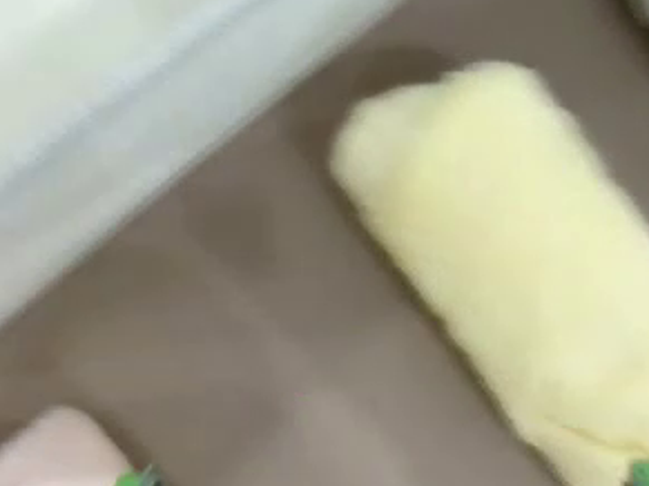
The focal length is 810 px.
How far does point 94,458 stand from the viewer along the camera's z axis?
0.237 meters

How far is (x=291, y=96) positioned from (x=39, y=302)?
0.123m

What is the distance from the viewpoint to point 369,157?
0.859 ft

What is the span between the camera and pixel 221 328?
0.974 feet

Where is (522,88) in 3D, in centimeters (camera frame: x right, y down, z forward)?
(6.5, -5.2, 25.9)

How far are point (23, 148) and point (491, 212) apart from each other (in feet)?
0.499

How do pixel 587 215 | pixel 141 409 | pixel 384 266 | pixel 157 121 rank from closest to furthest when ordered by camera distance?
pixel 157 121 < pixel 587 215 < pixel 141 409 < pixel 384 266

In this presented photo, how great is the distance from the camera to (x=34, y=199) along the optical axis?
0.180 metres

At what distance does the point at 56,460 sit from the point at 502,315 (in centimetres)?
15.2

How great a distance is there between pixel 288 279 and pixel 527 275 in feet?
0.303

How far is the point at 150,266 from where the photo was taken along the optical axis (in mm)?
293

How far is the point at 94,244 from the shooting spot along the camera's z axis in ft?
0.938

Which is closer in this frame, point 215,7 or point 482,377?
point 215,7

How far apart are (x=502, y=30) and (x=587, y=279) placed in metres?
0.132

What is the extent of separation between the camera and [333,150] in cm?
31.4

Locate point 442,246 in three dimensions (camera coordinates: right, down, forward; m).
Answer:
(0.039, 0.001, 0.265)

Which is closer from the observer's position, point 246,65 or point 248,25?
point 248,25

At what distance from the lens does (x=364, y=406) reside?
0.307m

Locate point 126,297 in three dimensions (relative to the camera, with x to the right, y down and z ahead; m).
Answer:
(-0.073, 0.020, 0.289)

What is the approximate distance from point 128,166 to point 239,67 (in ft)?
0.131

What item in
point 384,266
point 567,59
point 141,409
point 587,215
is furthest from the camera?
point 567,59

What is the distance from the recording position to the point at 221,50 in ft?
0.607
